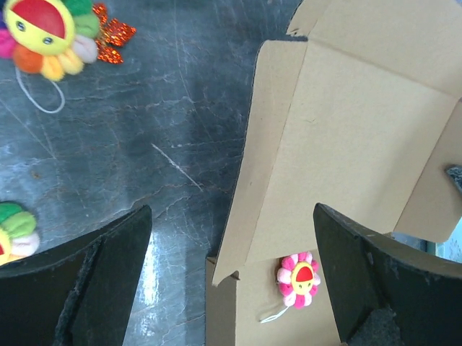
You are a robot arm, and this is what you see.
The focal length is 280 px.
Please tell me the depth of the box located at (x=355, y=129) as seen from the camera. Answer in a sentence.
Seen from the camera, the box located at (x=355, y=129) lies at a depth of 0.251 metres.

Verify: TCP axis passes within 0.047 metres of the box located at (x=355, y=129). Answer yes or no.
no

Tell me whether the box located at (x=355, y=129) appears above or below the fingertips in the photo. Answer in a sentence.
In the photo, the box located at (x=355, y=129) is above the fingertips.

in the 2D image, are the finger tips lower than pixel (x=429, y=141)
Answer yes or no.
Yes.

